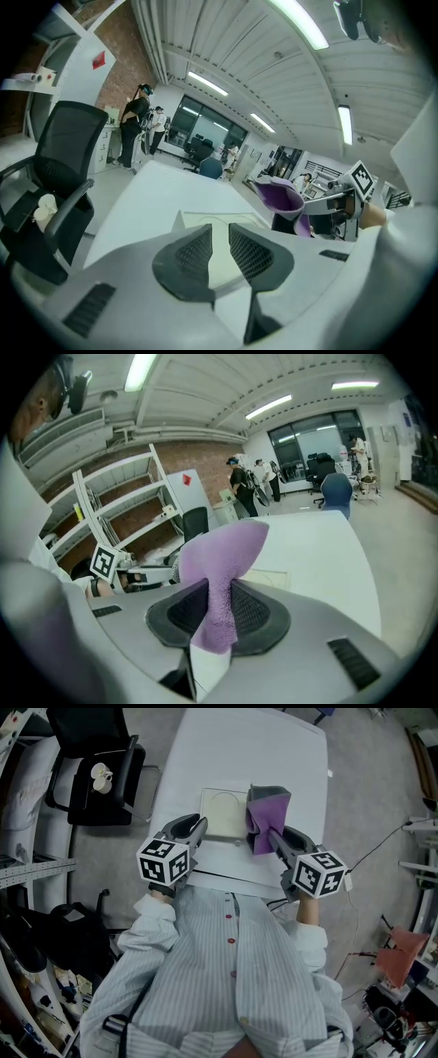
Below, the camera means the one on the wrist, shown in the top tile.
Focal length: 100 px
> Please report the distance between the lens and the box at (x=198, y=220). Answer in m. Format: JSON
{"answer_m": 0.199}
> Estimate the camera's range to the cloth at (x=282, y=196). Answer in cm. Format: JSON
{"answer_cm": 18.0}
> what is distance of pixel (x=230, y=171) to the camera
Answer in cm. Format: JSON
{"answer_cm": 368.9}
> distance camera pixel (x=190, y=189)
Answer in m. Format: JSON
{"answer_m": 0.495}
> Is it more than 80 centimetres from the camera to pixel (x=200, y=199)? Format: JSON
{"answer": false}
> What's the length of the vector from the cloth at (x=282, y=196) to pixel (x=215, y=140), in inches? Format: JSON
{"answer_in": 194.4}
